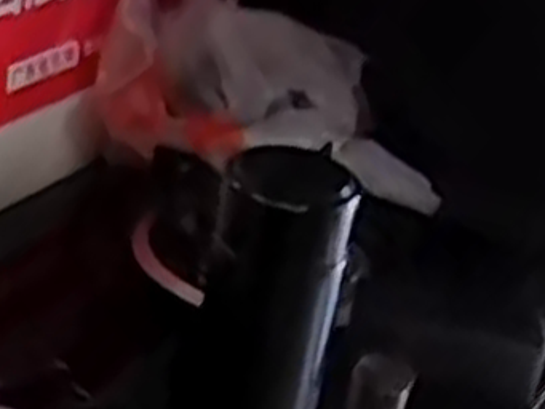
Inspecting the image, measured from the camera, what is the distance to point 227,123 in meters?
1.07

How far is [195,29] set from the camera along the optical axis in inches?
43.41

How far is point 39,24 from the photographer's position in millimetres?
1000

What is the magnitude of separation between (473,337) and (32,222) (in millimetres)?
405

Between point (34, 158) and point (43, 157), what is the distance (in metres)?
0.01

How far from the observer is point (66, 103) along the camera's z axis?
1033mm

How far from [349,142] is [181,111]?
0.538ft

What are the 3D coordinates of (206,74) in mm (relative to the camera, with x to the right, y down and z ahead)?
(-58, -115, 1082)

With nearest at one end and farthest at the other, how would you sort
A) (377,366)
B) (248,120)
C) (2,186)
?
(377,366)
(2,186)
(248,120)

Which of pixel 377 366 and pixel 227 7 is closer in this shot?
pixel 377 366

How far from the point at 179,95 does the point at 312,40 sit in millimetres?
145

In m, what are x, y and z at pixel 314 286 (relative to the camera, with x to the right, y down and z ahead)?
(0.020, 0.039, 0.584)

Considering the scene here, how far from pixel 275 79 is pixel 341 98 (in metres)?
0.07

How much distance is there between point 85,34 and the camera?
1060mm

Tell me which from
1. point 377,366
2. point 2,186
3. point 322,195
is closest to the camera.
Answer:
point 322,195

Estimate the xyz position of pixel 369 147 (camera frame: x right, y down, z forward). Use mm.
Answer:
(91, -53, 1157)

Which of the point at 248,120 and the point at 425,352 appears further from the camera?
the point at 248,120

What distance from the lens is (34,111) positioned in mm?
1011

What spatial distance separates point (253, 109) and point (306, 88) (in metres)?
0.06

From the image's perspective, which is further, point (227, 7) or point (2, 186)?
point (227, 7)

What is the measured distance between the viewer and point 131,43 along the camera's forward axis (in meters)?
1.07

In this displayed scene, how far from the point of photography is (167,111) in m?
1.07

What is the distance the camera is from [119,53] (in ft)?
3.51
